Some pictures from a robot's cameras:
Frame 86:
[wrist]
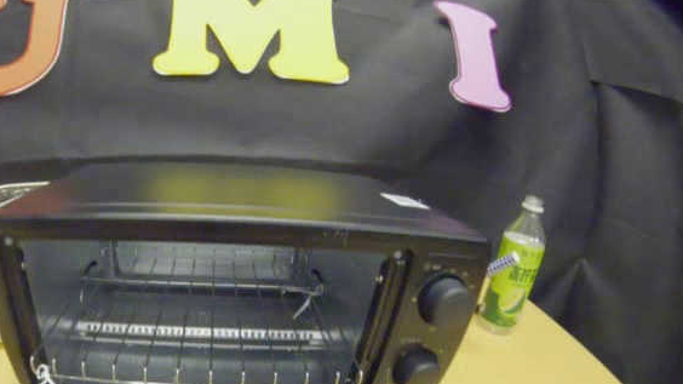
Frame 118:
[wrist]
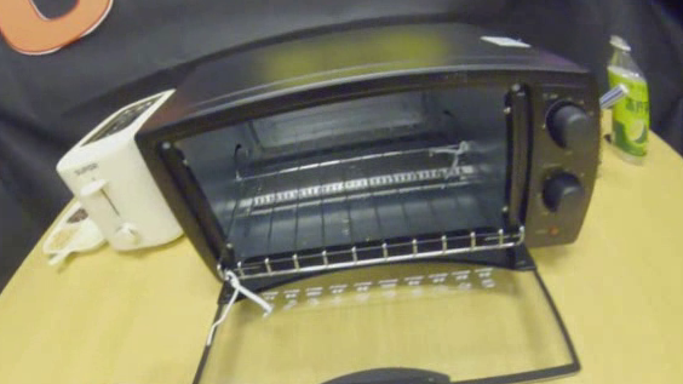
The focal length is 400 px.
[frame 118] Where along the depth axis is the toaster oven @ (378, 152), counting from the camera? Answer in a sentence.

Measured from the camera, the toaster oven @ (378, 152) is 47.4 cm away.

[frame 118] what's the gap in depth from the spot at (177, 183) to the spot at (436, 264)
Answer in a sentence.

Seen from the camera, the spot at (436, 264) lies further off than the spot at (177, 183) by about 7.0 cm.

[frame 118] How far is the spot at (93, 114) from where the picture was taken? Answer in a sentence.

The distance from the camera to the spot at (93, 114) is 66.7 cm.

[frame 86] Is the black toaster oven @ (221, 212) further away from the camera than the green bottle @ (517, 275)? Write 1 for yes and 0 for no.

0

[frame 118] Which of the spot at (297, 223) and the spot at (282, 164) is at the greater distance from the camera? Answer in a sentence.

Of the spot at (297, 223) and the spot at (282, 164), the one with the larger depth is the spot at (282, 164).

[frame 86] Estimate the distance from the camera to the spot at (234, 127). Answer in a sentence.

The estimated depth of the spot at (234, 127) from the camera is 66.1 cm.

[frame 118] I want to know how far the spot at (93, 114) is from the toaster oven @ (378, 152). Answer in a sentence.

Going straight from the spot at (93, 114) to the toaster oven @ (378, 152) covers 55.9 cm.

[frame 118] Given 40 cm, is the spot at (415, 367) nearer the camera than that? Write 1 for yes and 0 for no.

1

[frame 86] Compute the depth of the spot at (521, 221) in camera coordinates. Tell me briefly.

The spot at (521, 221) sits 48.7 cm from the camera.

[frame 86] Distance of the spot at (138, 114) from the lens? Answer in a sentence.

The estimated depth of the spot at (138, 114) from the camera is 60.7 cm.

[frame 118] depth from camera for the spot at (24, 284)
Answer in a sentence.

The estimated depth of the spot at (24, 284) from the camera is 42.2 cm.

